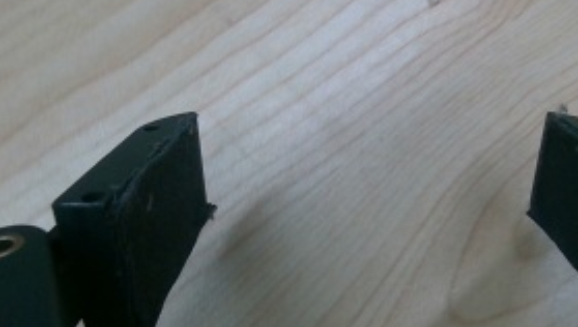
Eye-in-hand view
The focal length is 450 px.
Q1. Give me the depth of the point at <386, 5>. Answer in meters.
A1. About 0.149 m.

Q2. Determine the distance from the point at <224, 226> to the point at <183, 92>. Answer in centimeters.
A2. They're about 4.8 cm apart.

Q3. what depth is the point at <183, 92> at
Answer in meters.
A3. Its depth is about 0.149 m.

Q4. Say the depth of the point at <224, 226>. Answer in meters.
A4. The point at <224, 226> sits about 0.131 m away.

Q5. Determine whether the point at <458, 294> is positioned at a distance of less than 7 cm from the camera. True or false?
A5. false

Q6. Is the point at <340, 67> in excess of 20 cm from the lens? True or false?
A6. false

